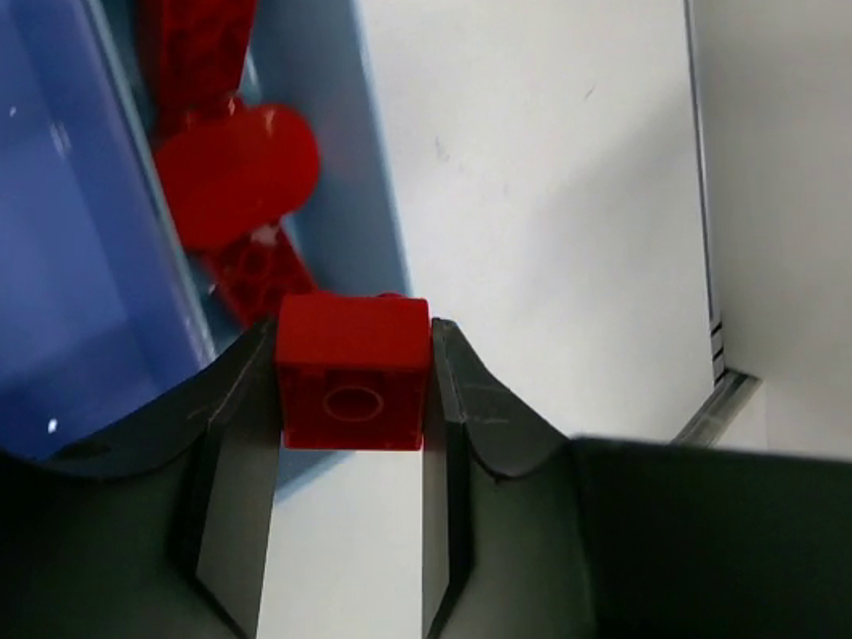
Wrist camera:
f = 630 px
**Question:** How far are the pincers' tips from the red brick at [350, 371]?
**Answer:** 22 mm.

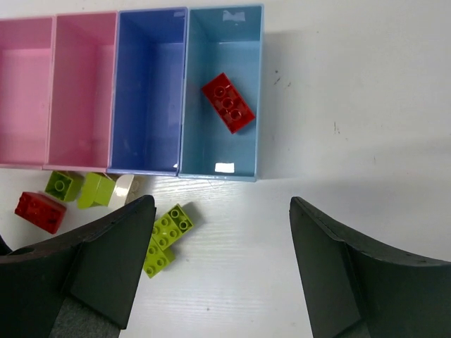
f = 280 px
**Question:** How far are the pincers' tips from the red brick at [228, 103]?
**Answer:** 186 mm.

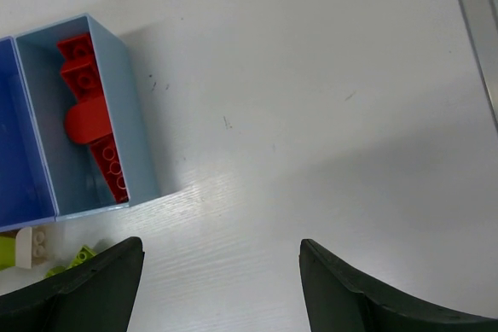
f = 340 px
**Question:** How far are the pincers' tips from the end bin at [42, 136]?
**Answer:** 237 mm.

